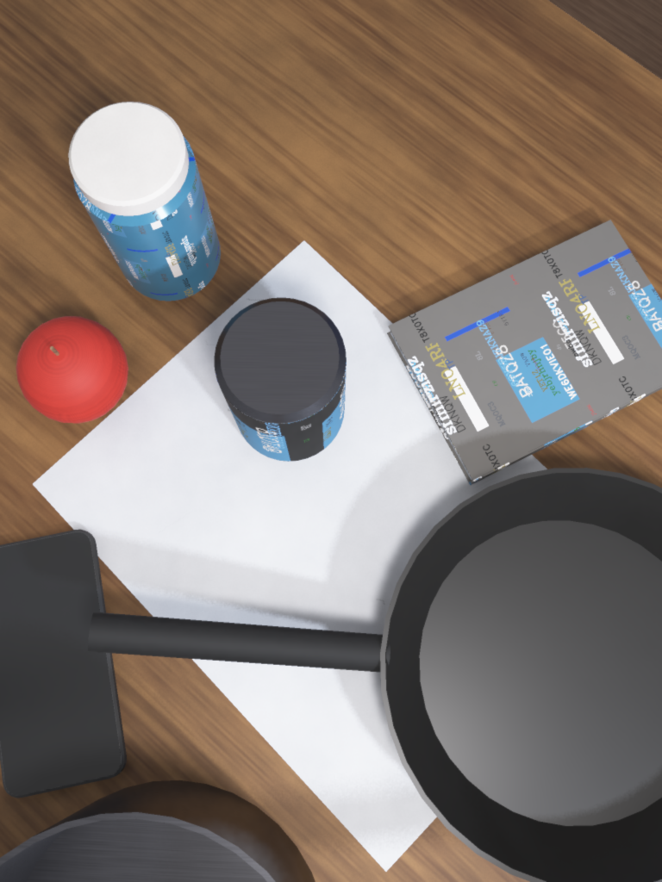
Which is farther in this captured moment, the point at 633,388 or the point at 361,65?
the point at 361,65

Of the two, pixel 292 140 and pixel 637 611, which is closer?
pixel 637 611

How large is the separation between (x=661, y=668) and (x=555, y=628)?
7.0 centimetres

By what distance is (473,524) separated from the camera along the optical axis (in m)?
0.53

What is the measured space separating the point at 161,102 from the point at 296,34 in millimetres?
117

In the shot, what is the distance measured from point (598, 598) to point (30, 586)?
0.36 m

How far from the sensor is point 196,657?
1.573 feet

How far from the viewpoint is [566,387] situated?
561mm

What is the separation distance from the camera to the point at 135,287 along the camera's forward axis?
580mm

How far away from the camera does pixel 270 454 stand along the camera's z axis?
0.55 m

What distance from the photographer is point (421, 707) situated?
1.703 feet

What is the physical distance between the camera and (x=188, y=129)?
623mm

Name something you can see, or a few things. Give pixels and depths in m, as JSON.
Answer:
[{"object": "jar", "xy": [146, 199], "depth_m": 0.463}, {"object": "phone", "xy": [54, 668], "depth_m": 0.527}]

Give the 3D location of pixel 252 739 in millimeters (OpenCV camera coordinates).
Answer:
(-49, 186, 525)

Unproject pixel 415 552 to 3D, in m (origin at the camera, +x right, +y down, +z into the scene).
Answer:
(0.051, 0.067, 0.506)

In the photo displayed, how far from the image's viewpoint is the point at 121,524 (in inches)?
21.89

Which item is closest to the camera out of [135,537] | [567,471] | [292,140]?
[567,471]

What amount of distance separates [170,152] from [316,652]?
0.969ft
